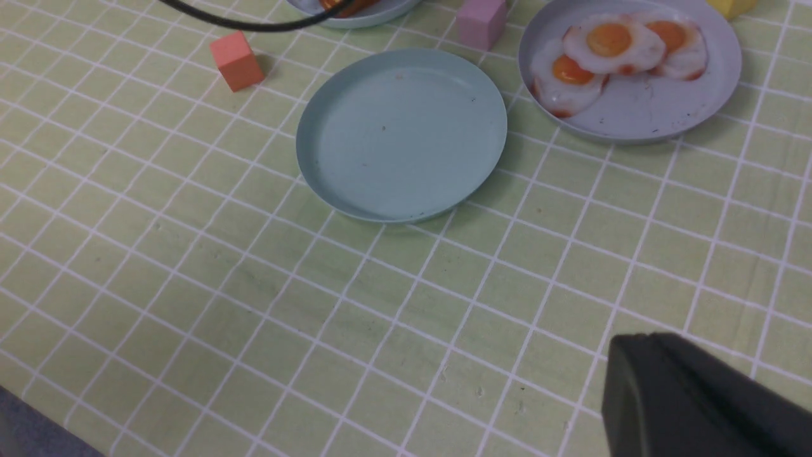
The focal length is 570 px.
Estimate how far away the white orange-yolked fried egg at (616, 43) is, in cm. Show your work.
Actual size ~ 8.9 cm
Edge pixels: (562, 41), (665, 46)
Size in the image = sqrt((665 - 562)**2 + (46 - 41)**2) = 103 px
Depth = focal length * actual size / size in the image = 570 * 8.9 / 103 = 49.3 cm
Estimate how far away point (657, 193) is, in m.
0.464
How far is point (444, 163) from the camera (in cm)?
50.3
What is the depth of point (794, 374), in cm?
38.6
